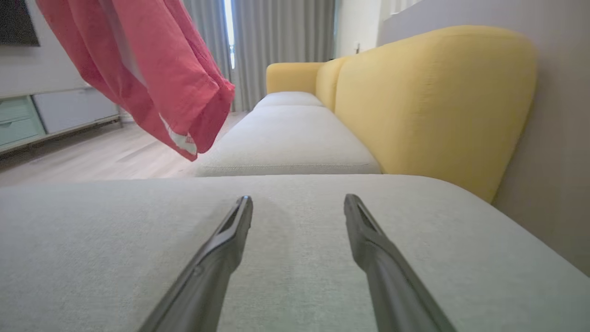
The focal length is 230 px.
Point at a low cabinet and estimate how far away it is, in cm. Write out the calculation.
Position in the image: (50, 115)
Endpoints: (48, 93), (60, 134)
Size in pixels = √((60 - 48)² + (134 - 93)²) = 43 px
Real size ≈ 34.1 cm
Depth = focal length · real size / size in pixels = 230 · 34.1 / 43 = 182.4 cm
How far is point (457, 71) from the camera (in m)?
0.50
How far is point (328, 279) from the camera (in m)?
0.23
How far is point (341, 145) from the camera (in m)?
0.74
